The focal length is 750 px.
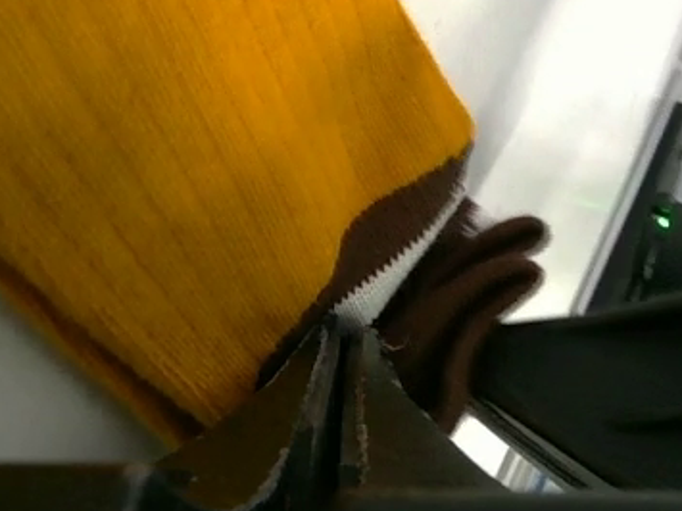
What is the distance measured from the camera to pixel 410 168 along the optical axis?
14.6 cm

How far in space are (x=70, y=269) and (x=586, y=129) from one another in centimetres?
25.2

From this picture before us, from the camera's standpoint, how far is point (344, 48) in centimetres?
12.5

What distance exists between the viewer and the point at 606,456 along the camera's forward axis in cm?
13.4

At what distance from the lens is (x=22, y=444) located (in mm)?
97

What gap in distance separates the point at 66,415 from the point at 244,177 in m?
0.041

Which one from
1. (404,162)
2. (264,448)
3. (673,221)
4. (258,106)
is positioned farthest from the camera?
(673,221)

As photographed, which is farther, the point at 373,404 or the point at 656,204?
the point at 656,204

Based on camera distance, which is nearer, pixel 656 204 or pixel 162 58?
pixel 162 58

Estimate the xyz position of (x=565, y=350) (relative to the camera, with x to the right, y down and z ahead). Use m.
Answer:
(0.045, 0.019, 0.149)

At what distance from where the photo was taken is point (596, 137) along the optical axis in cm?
32.1

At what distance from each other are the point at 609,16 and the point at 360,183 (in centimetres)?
19.4

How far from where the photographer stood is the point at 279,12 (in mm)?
109

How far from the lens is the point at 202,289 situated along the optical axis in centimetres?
11.1

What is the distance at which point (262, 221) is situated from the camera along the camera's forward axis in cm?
11.6

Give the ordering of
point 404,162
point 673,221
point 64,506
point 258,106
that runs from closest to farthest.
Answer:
point 64,506, point 258,106, point 404,162, point 673,221

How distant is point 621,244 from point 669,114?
110 millimetres

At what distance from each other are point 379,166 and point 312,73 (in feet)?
0.092

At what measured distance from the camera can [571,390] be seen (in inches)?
5.65

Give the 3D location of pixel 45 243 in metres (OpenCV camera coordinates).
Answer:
(-0.034, -0.001, 0.088)

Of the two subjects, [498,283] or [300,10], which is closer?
[300,10]

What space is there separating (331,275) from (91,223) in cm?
5.2

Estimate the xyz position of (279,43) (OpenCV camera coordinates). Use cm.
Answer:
(-0.9, -3.1, 11.1)
